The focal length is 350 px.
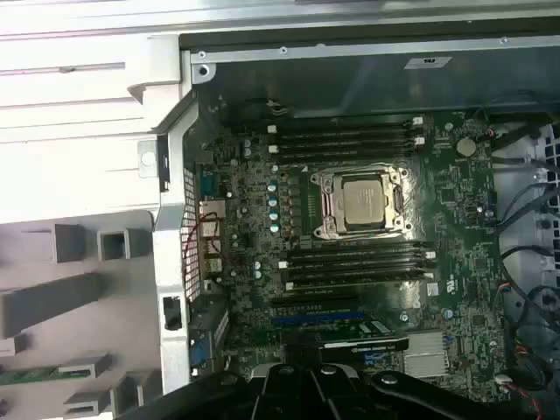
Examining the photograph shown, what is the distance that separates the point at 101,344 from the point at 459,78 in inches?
16.61

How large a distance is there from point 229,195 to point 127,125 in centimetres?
14.2

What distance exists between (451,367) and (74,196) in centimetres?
43.9

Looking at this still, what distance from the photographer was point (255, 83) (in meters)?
0.26

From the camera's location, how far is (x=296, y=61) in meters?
0.22

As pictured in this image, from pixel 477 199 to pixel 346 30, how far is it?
24.3cm

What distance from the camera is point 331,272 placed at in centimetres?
35.5

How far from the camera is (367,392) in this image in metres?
0.10

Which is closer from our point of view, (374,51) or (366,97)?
(374,51)

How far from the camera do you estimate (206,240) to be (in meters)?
0.34

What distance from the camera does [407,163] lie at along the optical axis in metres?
0.36

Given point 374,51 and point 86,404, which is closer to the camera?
point 374,51

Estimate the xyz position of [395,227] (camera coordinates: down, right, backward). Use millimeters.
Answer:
(12, 121, -357)

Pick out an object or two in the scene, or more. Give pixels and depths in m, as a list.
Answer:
- CPU socket [363,201]: 0.353 m
- grey fixture [52,298]: 0.285 m

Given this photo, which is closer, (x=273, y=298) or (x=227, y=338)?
(x=227, y=338)

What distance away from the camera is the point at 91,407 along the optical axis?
1.124 ft

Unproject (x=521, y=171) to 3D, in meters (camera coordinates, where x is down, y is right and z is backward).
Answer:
(-0.047, 0.263, -0.371)

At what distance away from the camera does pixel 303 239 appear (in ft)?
1.17
